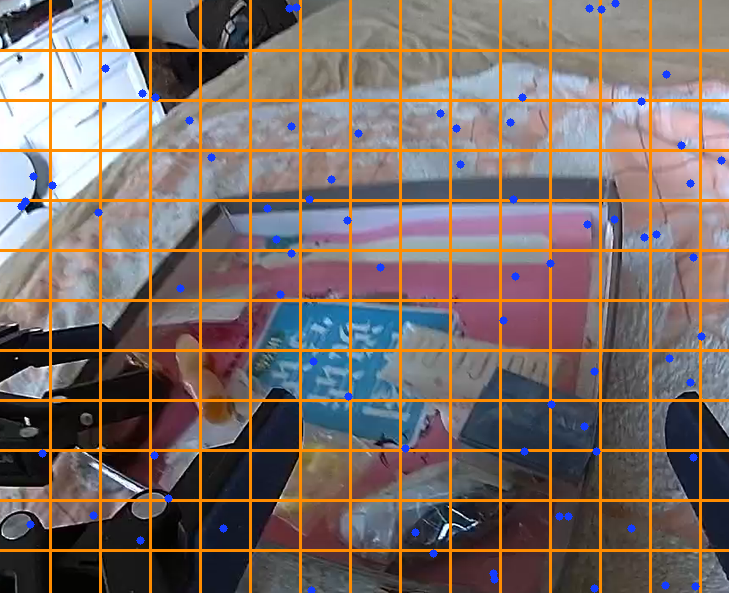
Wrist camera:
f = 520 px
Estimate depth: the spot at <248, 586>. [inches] Somewhere near 8.1 inches.
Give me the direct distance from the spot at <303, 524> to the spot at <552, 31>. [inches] roughly 27.2 inches
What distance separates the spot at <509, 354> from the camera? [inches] Approximately 8.1 inches.
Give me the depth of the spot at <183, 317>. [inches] Somewhere near 13.4 inches.
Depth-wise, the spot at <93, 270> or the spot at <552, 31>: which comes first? It's the spot at <93, 270>.
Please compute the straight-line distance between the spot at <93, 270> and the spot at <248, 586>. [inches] Around 15.6 inches, point to point.
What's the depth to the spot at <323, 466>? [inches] The spot at <323, 466> sits about 8.3 inches away.
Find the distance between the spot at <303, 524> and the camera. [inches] 7.6 inches or so.
